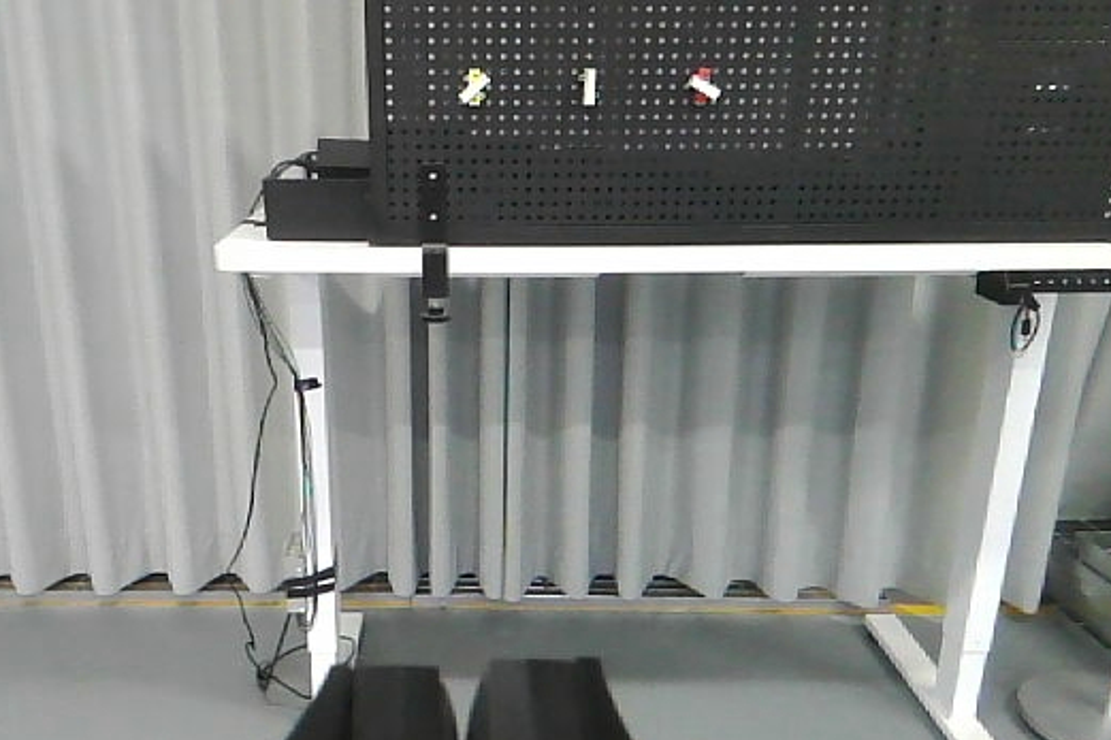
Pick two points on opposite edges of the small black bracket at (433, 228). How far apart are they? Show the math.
Actual span ≈ 18.1 cm
Endpoints: (432, 162), (435, 322)
Span in the image = √((435 - 432)² + (322 - 162)²) = 160 px
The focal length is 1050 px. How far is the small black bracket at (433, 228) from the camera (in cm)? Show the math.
Distance = focal length · actual span / span in the image = 1050 · 18.1 / 160 = 118.8 cm
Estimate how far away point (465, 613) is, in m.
2.129
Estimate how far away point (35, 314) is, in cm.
199.6
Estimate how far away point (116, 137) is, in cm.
185.9
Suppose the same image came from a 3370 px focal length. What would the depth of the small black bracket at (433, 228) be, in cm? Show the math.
Distance = focal length · actual span / span in the image = 3370 · 18.1 / 160 = 381.2 cm
